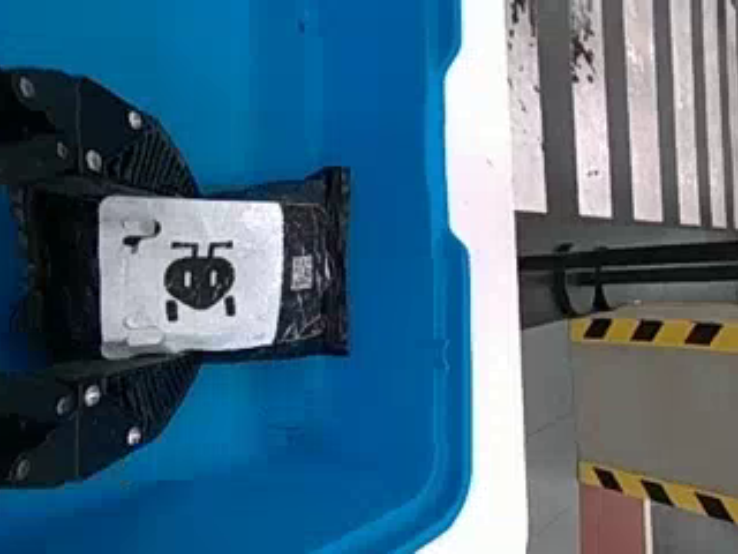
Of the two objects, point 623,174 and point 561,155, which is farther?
point 623,174

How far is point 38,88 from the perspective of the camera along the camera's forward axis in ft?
0.406

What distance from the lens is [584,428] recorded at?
6.878ft

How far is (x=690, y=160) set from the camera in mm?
3411

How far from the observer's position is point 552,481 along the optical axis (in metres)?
1.945

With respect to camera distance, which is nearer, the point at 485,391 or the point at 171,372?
the point at 171,372

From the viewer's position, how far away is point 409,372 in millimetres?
223

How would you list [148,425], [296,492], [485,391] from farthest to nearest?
[485,391] > [296,492] > [148,425]

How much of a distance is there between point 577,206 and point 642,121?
0.992m

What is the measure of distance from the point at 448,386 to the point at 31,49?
20.7 cm

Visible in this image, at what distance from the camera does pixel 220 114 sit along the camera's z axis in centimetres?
22.9

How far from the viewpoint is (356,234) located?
236 mm

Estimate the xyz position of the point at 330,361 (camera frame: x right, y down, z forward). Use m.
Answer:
(-0.019, 0.042, 0.248)

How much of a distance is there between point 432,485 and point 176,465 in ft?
0.358

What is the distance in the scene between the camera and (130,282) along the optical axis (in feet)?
0.524

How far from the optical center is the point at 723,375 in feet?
5.778

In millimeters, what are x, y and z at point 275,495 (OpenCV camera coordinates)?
(-39, 90, 206)

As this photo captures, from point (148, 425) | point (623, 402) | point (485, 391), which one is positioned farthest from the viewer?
point (623, 402)

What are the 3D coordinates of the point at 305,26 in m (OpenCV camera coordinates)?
(-0.032, -0.126, 0.249)

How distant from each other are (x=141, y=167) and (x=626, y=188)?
284.3cm

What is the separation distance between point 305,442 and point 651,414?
2.069 meters

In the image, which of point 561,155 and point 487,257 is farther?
point 561,155

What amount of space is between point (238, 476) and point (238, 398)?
0.034 metres
